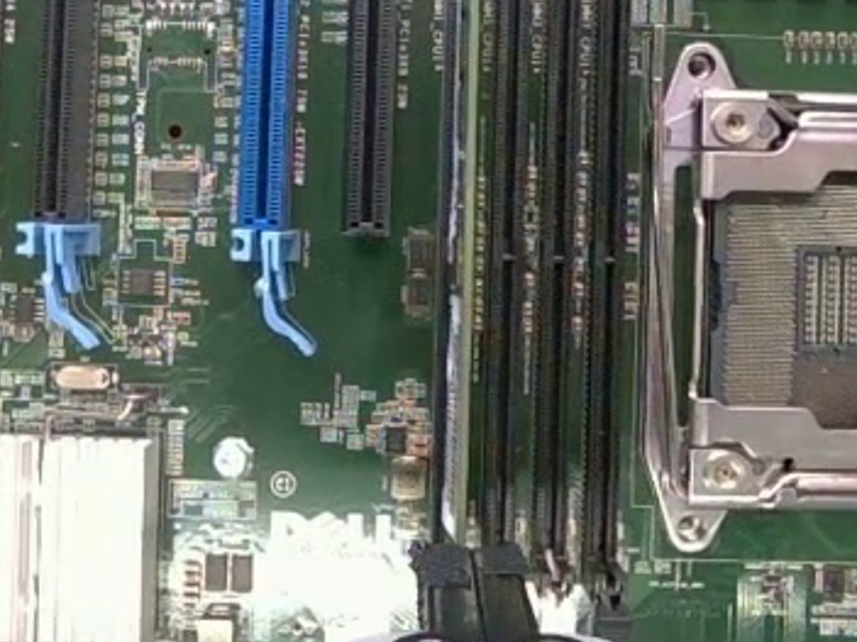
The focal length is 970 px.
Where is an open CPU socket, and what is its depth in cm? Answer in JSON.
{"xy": [838, 284], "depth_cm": 19.4}
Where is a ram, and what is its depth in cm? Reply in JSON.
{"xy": [460, 211], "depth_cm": 19.3}
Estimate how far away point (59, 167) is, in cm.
19.2
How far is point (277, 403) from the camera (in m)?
0.20
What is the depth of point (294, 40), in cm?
19.7
